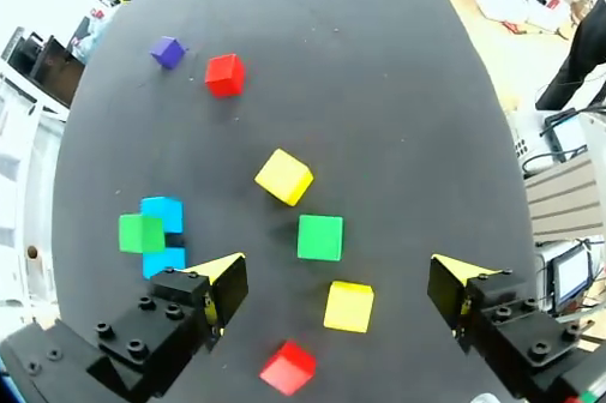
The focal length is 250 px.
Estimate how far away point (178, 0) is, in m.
0.314
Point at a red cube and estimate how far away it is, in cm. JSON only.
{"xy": [225, 76], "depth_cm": 21.3}
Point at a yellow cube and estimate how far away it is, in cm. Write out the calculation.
Pixel: (286, 178)
Opposite edges: (272, 194), (296, 160)
Size in pixels = sqrt((296 - 272)^2 + (194 - 160)^2) = 42 px
True size ≈ 3.1 cm
Distance = focal length * true size / size in pixels = 250 * 3.1 / 42 = 18.5 cm
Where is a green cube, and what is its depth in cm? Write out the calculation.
Pixel: (321, 233)
Opposite edges: (298, 237), (341, 239)
Size in pixels = sqrt((341 - 298)^2 + (239 - 237)^2) = 43 px
True size ≈ 3.0 cm
Distance = focal length * true size / size in pixels = 250 * 3.0 / 43 = 17.4 cm
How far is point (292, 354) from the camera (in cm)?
15.4
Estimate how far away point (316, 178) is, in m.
0.212
